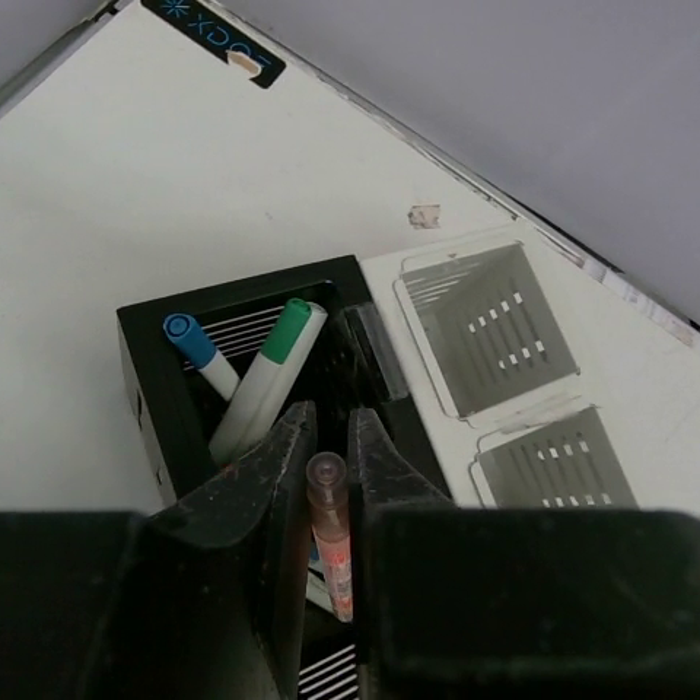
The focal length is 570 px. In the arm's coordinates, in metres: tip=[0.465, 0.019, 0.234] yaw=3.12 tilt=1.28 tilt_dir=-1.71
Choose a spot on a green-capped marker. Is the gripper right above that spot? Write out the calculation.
Green-capped marker: at (282, 343)
Going straight down, the gripper lands at: (212, 504)
Error right in the picture ≈ 0.009 m
Error up in the picture ≈ 0.061 m
Picture right, in the arm's axes = (cos(yaw), sin(yaw)) = (cos(3.12), sin(3.12)) = (-1.000, 0.022)
Picture up, in the arm's axes = (-sin(yaw), cos(yaw)) = (-0.022, -1.000)
Move = error right · picture right + error up · picture up = 0.009 · (-1.000, 0.022) + 0.061 · (-0.022, -1.000) = (-0.010, -0.061) m
Goal = tip + move = (0.465, 0.019) + (-0.010, -0.061) = (0.455, -0.042) m
Distance to move = √((-0.010)² + (-0.061)²) = 0.062 m
Lined up (within 0.02 m)? 0.062 ≥ 0.02, so no
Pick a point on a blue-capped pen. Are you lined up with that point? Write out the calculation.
Blue-capped pen: at (191, 347)
Going straight down, the gripper lands at: (212, 504)
Error right in the picture ≈ -0.032 m
Error up in the picture ≈ 0.046 m
Picture right, in the arm's axes = (cos(yaw), sin(yaw)) = (cos(3.12), sin(3.12)) = (-1.000, 0.022)
Picture up, in the arm's axes = (-sin(yaw), cos(yaw)) = (-0.022, -1.000)
Move = error right · picture right + error up · picture up = -0.032 · (-1.000, 0.022) + 0.046 · (-0.022, -1.000) = (0.031, -0.047) m
Goal = tip + move = (0.465, 0.019) + (0.031, -0.047) = (0.496, -0.028) m
Distance to move = √(0.031² + (-0.047)²) = 0.056 m
Lined up (within 0.02 m)? 0.056 ≥ 0.02, so no
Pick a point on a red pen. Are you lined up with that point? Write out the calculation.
Red pen: at (330, 540)
Going straight down, the gripper lands at: (212, 504)
Error right in the picture ≈ -0.001 m
Error up in the picture ≈ -0.030 m
Picture right, in the arm's axes = (cos(yaw), sin(yaw)) = (cos(3.12), sin(3.12)) = (-1.000, 0.022)
Picture up, in the arm's axes = (-sin(yaw), cos(yaw)) = (-0.022, -1.000)
Move = error right · picture right + error up · picture up = -0.001 · (-1.000, 0.022) + (-0.030) · (-0.022, -1.000) = (0.002, 0.030) m
Goal = tip + move = (0.465, 0.019) + (0.002, 0.030) = (0.467, 0.049) m
Distance to move = √(0.002² + 0.030²) = 0.030 m
Lined up (within 0.02 m)? 0.030 ≥ 0.02, so no
